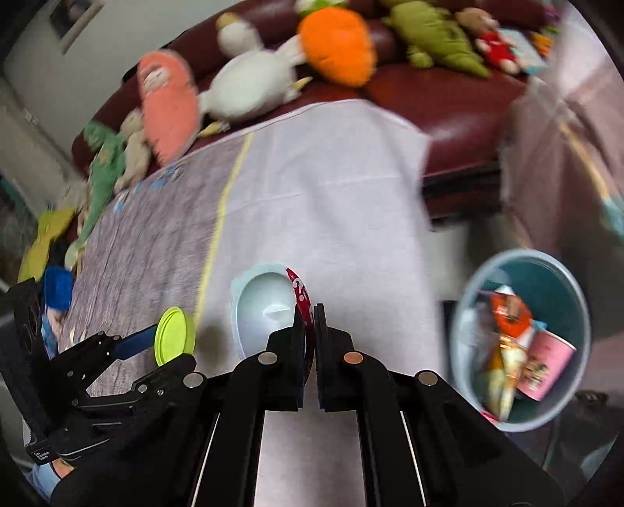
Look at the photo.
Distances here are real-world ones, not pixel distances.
How far is it from point (272, 399) over to point (381, 252)?
~7.7 in
distance point (365, 71) and point (328, 273)
~27.8 in
what depth is point (272, 399) at
~2.6 in
Would you say point (365, 71) is behind point (214, 257), depth-wise, from the camera's view? Reply YES or NO.
YES
What's the length of the vector from point (158, 127) to point (214, 257)?
~28.8 in
